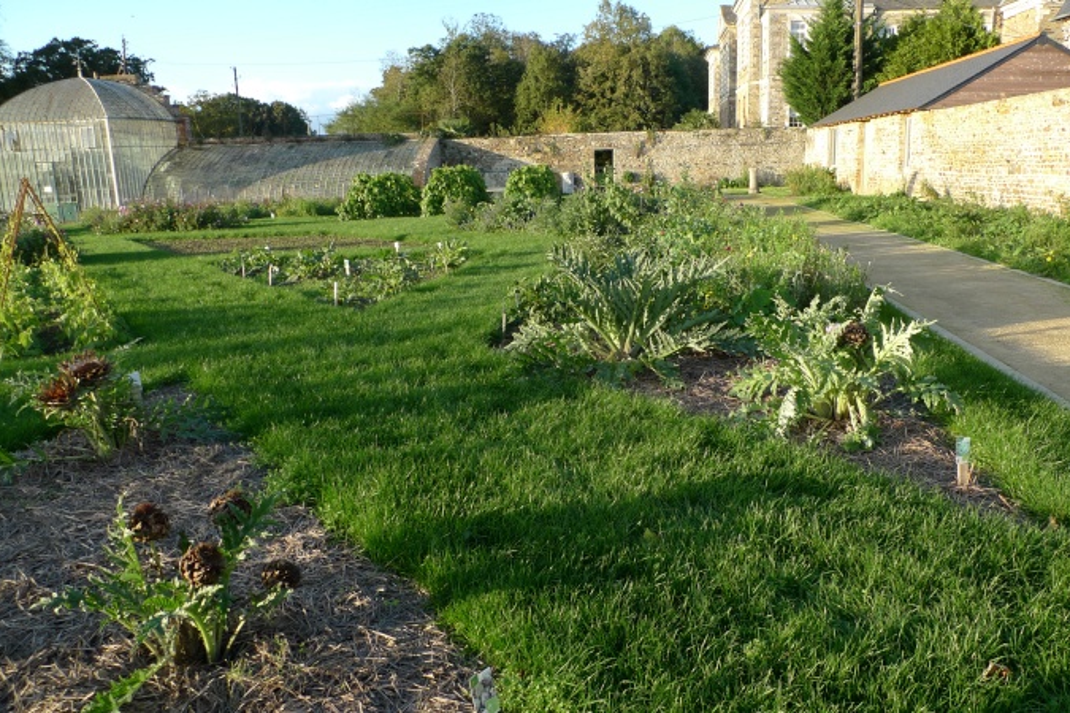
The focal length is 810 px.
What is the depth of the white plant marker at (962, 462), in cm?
357.5
